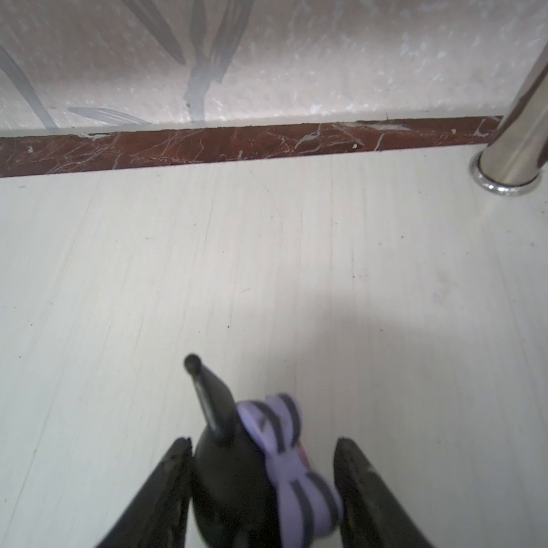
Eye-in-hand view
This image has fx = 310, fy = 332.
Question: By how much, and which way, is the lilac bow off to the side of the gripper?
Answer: Right by 1.0 centimetres

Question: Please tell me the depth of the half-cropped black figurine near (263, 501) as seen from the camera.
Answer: 6.9 centimetres

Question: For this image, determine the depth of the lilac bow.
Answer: 6.8 centimetres

